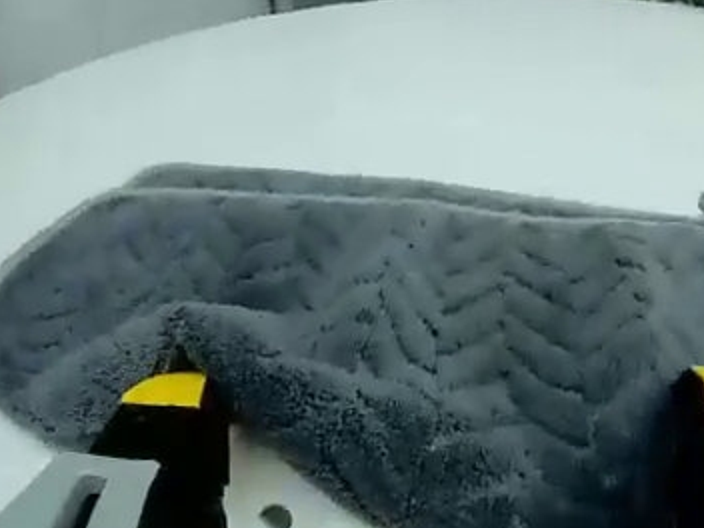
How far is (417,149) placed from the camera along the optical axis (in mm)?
245

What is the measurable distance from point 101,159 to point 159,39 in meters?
2.05

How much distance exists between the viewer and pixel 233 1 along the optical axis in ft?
5.99

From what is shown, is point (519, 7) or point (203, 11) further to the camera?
point (203, 11)

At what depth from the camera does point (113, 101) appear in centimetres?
36.6

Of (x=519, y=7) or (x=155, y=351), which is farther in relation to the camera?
(x=519, y=7)

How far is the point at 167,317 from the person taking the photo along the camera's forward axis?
4.91 inches

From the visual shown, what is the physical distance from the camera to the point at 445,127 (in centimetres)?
26.1

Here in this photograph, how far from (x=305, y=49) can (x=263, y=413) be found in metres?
0.40

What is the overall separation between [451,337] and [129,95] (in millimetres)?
406

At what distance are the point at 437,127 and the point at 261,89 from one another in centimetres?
16.5

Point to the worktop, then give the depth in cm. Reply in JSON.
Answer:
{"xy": [463, 91], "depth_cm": 30.0}

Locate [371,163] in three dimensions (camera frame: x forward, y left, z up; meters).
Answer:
(0.238, -0.010, 0.057)

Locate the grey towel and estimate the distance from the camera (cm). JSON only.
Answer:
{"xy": [483, 331], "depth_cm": 11.7}

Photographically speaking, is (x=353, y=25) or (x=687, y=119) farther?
(x=353, y=25)

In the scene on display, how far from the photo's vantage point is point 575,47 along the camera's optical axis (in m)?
0.38

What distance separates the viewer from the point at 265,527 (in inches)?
4.42

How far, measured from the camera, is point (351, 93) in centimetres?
31.1

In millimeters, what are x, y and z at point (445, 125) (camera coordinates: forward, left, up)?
(263, -60, 91)
